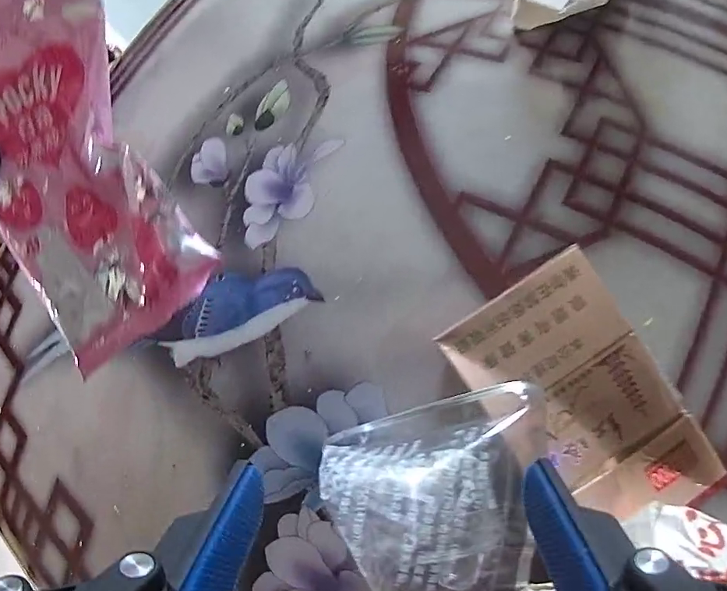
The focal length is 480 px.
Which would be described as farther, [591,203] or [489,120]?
[489,120]

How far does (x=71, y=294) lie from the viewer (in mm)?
159

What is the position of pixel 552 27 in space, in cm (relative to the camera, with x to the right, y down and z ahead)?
(9.0, -13.6, 19.8)

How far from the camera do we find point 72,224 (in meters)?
0.152

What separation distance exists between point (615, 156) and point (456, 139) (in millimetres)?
66

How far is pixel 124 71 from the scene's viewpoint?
0.316 metres

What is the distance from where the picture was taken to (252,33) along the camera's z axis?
0.268 metres

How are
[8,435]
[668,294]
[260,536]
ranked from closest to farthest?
[668,294] → [260,536] → [8,435]

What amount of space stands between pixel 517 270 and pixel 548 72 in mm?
100

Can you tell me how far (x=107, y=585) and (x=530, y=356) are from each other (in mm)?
125

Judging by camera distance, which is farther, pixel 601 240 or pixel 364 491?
pixel 601 240

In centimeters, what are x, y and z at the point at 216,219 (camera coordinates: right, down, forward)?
(-7.1, -3.8, 22.3)

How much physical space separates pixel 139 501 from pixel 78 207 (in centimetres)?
13.3

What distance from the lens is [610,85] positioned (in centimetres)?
17.8

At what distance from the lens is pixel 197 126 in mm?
253

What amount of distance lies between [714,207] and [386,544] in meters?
0.169

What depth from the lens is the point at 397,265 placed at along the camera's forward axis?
0.183m

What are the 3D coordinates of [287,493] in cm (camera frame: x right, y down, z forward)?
(-3.0, 7.4, 17.0)

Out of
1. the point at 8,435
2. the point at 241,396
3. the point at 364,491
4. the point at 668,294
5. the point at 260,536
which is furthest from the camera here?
the point at 8,435

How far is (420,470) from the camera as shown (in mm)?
118

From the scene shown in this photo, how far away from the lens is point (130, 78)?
307 mm

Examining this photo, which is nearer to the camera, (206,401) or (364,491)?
(364,491)

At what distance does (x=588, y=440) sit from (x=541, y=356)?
2.9 centimetres
